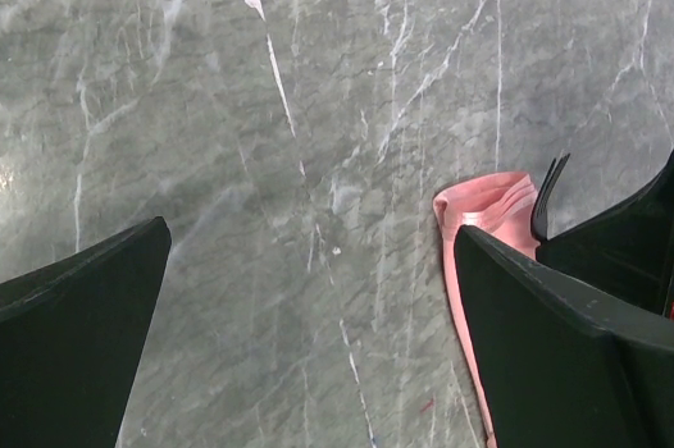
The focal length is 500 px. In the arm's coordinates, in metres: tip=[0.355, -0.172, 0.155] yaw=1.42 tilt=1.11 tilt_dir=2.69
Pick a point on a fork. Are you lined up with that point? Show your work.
Fork: at (540, 222)
Spot straight below the gripper: (184, 239)
Gap right in the picture ≈ 0.222 m
Gap up in the picture ≈ 0.016 m
Picture right, in the arm's axes = (cos(yaw), sin(yaw)) = (cos(1.42), sin(1.42)) = (0.150, 0.989)
Picture up, in the arm's axes = (-sin(yaw), cos(yaw)) = (-0.989, 0.150)
Move = gap right · picture right + gap up · picture up = 0.222 · (0.150, 0.989) + 0.016 · (-0.989, 0.150) = (0.017, 0.222) m
Target = tip + move = (0.355, -0.172) + (0.017, 0.222) = (0.372, 0.050) m
Distance to move = √(0.017² + 0.222²) = 0.223 m
Lined up (within 0.02 m)? 0.223 ≥ 0.02, so no
